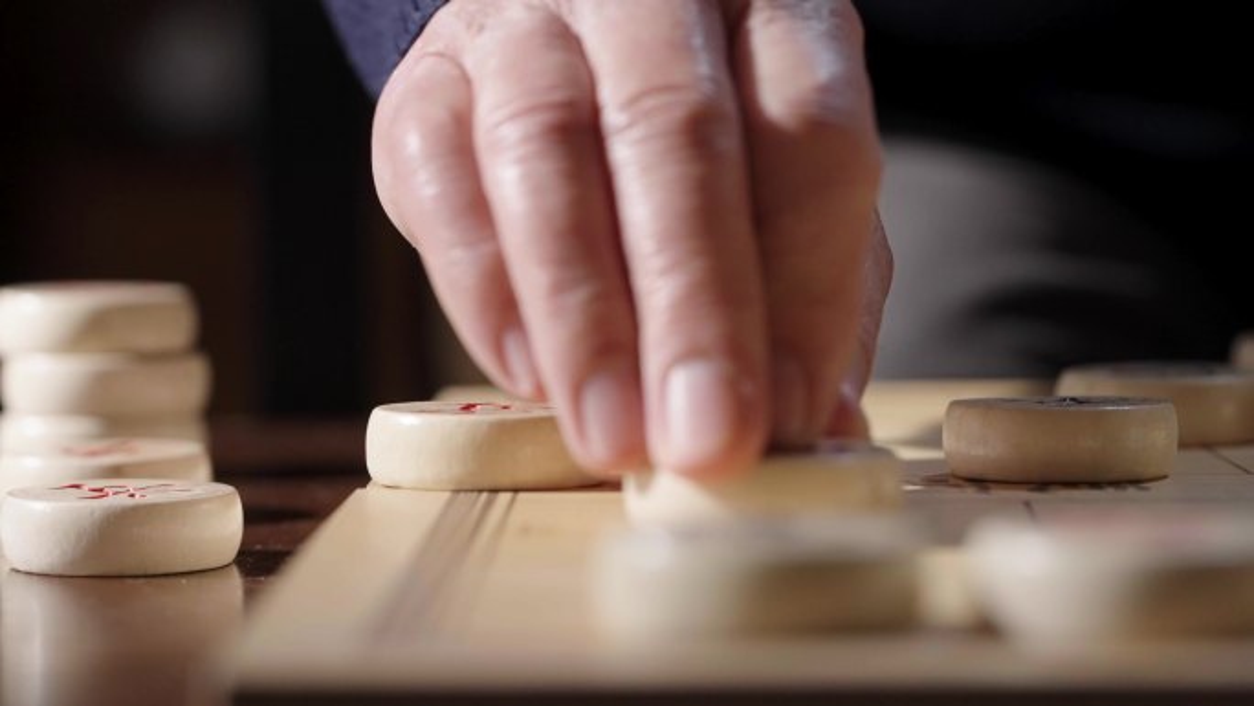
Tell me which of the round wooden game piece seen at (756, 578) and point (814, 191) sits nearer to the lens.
The round wooden game piece seen at (756, 578).
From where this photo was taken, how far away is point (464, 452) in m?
0.482 meters.
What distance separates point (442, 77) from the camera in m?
0.467 meters.
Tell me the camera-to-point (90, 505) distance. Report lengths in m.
0.462 meters.
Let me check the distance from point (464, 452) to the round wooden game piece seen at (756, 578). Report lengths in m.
0.127 meters.
